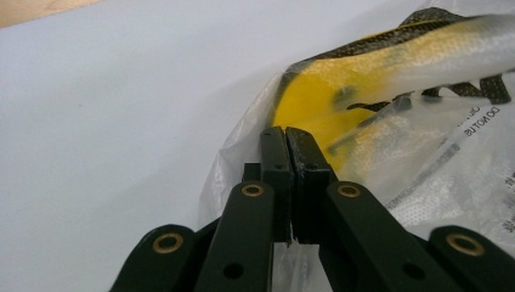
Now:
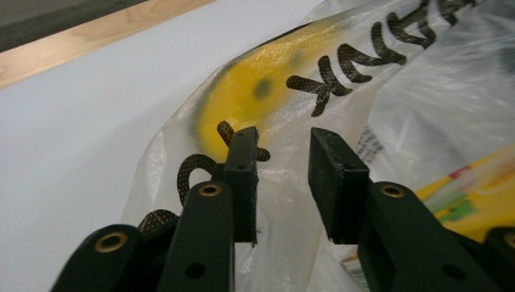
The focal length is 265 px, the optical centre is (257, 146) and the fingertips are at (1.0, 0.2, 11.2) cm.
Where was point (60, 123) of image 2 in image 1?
[115, 75]
